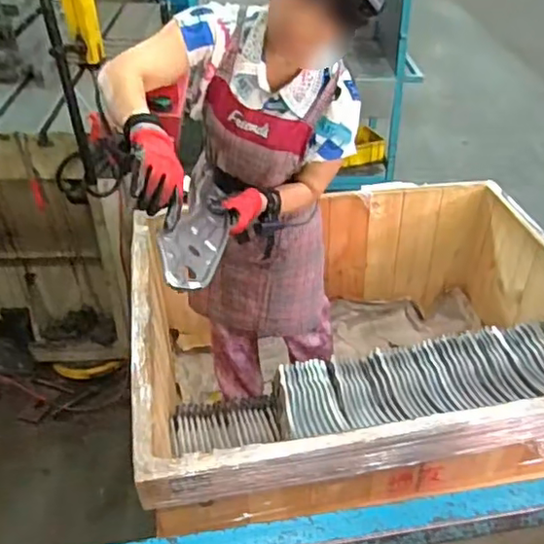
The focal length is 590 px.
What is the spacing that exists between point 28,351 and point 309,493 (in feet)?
5.628

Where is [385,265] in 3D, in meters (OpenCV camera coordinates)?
(0.484, -0.018, 2.441)

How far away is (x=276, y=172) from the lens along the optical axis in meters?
1.434

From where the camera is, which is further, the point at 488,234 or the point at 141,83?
the point at 488,234

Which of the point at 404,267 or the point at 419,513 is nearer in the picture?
the point at 419,513

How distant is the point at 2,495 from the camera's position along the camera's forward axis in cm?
220.3

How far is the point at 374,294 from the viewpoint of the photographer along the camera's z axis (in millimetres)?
2520

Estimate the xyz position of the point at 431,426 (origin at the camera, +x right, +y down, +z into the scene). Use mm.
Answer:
(359, 347, 1247)

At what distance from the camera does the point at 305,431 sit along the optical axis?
163.3 cm

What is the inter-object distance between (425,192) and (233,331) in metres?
0.920

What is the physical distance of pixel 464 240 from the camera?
2.435 m

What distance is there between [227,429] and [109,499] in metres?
0.622

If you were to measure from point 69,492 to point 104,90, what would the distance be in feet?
5.053

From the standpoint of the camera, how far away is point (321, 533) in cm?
57.1

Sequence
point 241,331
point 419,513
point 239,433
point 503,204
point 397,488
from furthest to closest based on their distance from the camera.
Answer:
1. point 503,204
2. point 241,331
3. point 239,433
4. point 397,488
5. point 419,513

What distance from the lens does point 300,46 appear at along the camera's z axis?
4.048ft

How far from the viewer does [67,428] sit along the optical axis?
7.874ft

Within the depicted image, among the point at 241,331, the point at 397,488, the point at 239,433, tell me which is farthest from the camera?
the point at 241,331

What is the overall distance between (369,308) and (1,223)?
1.453m

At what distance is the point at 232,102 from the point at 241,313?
2.272ft

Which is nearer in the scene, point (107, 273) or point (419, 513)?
point (419, 513)

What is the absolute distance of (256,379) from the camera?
209.8 cm

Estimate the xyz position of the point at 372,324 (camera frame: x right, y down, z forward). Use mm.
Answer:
(442, 235, 2507)
